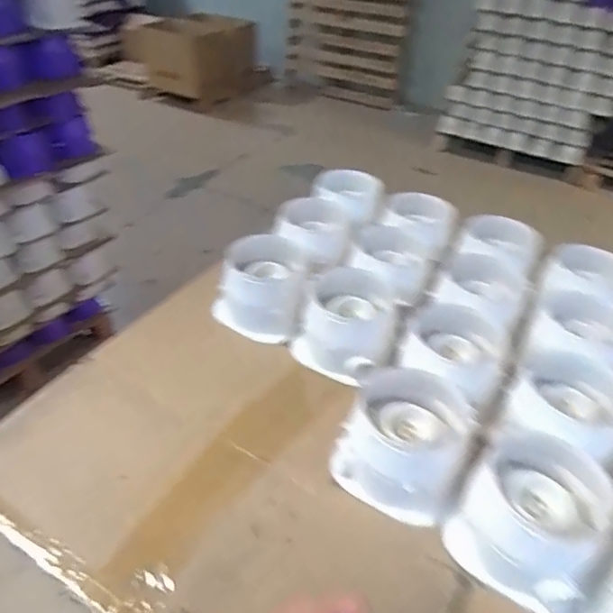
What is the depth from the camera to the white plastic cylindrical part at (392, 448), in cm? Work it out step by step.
Edges: (434, 376), (375, 509)
True size across the view ≈ 15.9 cm
Apparent size = √((434 - 375)² + (509 - 376)²) = 145 px
Focal length ≈ 520 px
Distance = focal length × true size / apparent size = 520 × 15.9 / 145 = 57.0 cm
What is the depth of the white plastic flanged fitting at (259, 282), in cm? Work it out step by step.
Edges: (261, 234), (261, 342)
True size across the view ≈ 16.0 cm
Apparent size = 342 - 234 = 108 px
Distance = focal length × true size / apparent size = 520 × 16.0 / 108 = 77.0 cm
